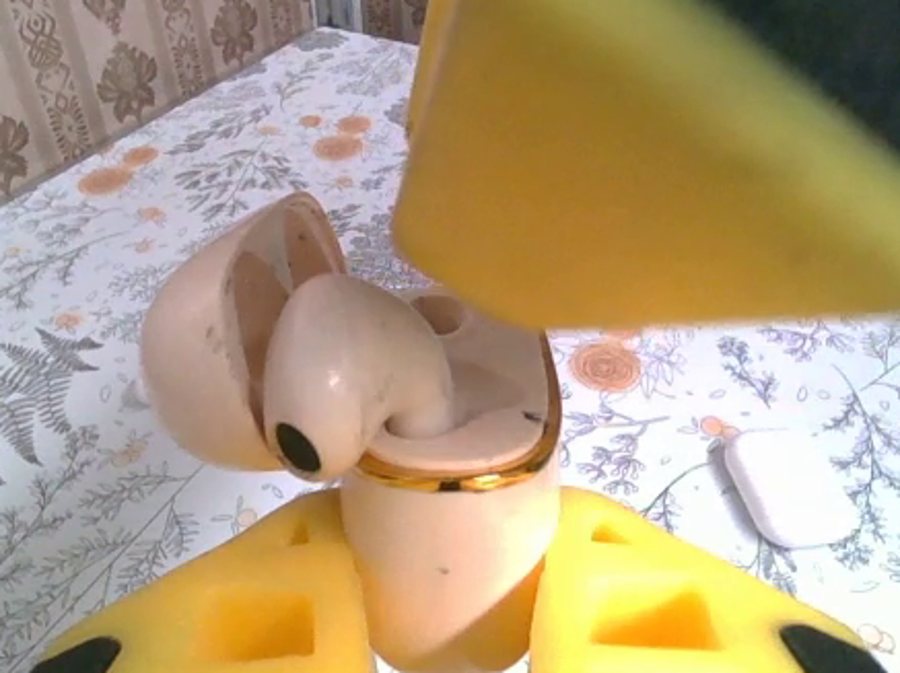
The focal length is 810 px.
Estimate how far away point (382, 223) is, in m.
0.567
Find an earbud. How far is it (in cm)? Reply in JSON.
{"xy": [355, 361], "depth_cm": 6.5}
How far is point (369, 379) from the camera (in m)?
0.065
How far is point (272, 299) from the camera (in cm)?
7.9
